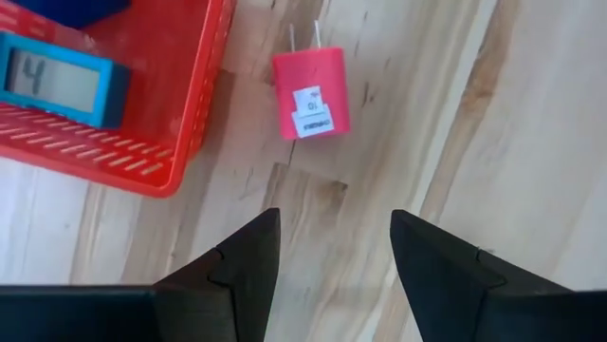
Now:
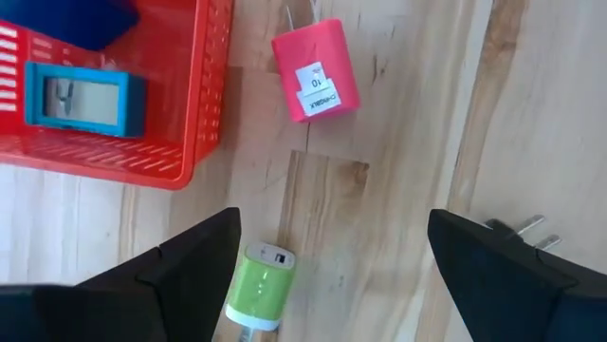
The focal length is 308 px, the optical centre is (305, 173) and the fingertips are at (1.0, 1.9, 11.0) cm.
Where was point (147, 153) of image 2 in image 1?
[125, 149]
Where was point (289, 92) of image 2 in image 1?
[284, 111]
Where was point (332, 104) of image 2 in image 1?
[325, 129]
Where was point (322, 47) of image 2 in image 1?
[323, 72]
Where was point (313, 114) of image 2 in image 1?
[305, 136]
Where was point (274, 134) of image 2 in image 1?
[259, 145]
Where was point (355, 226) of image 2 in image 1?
[327, 242]
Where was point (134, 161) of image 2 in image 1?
[112, 158]
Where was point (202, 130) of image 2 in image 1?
[192, 135]
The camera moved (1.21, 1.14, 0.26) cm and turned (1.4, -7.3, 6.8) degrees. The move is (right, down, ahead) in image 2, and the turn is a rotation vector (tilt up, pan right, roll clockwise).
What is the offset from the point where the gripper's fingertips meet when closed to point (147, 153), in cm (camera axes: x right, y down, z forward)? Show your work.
In image 1: (125, 149)
Lens distortion: small
Corrected for the turn = (125, 149) rotated by (-1.4, 7.3, -6.8) degrees = (173, 176)
Parallax in x = 173 - 147 = 26 px
Pixels from centre = 173 - 305 = -132 px
Depth = (focal length * move right - pixels from centre * move ahead) / parallax = (308 * 1.21 - (-132) * 0.26) / 26 = (372.68 - (-34.32)) / 26 = 407 / 26 = 15.7 cm
Right of the camera = (x - centre x) * depth / focal length = (147 - 305) * 15.7 / 308 = -8.1 cm
Down from the camera = (y - centre y) * depth / focal length = (153 - 173) * 15.7 / 308 = -1.0 cm
Offset = (right, down, depth) - fingertips = (-8.1, -1.0, 15.7) - (1.0, 1.9, 11.0) = (-9.1, -2.9, 4.7) cm
Between the fingers? no
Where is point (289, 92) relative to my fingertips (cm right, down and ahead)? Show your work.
In image 1: (284, 111)
Lens distortion: small
Corrected for the turn = (284, 111) rotated by (-1.4, 7.3, -6.8) degrees = (317, 119)
Parallax in x = 317 - 289 = 28 px
Pixels from centre = 317 - 305 = 12 px
Depth = (focal length * move right - pixels from centre * move ahead) / parallax = (308 * 1.21 - 12 * 0.26) / 28 = (372.68 - 3.12) / 28 = 369.56 / 28 = 13.2 cm
Right of the camera = (x - centre x) * depth / focal length = (289 - 305) * 13.2 / 308 = -0.7 cm
Down from the camera = (y - centre y) * depth / focal length = (92 - 173) * 13.2 / 308 = -3.5 cm
Offset = (right, down, depth) - fingertips = (-0.7, -3.5, 13.2) - (1.0, 1.9, 11.0) = (-1.7, -5.4, 2.2) cm
Between the fingers? no
